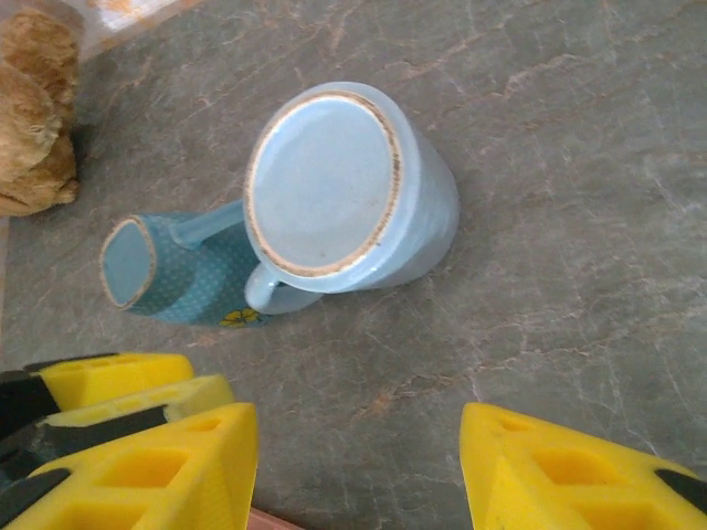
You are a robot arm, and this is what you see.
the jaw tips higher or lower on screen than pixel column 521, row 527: Higher.
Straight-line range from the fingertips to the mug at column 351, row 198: 12.2 centimetres.
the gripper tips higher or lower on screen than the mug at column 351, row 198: Lower.
